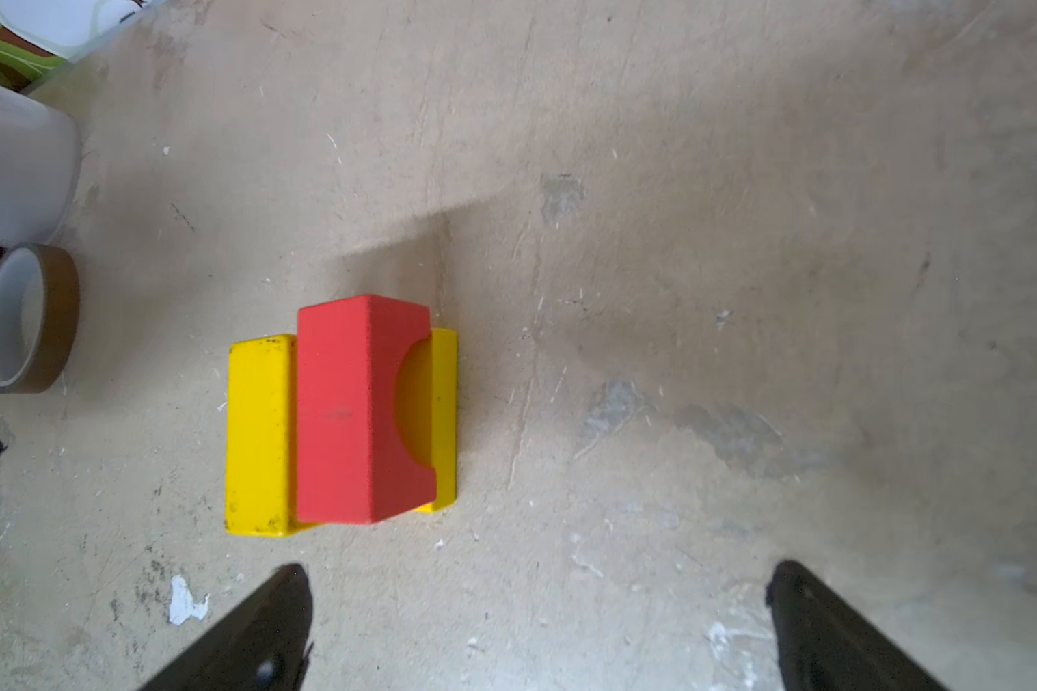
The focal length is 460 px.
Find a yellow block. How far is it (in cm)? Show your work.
Position in the image: (262, 362)
Endpoints: (250, 341), (271, 536)
Span in pixels = √((271 − 250)² + (536 − 341)²) = 196 px
Physical span ≈ 5.8 cm
Distance from the camera = focal length × physical span ÷ span in pixels = 460 × 5.8 ÷ 196 = 13.6 cm
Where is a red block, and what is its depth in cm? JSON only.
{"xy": [363, 479], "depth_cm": 12.8}
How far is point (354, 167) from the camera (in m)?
0.204
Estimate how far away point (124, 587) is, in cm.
24.2
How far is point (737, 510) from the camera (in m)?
0.129
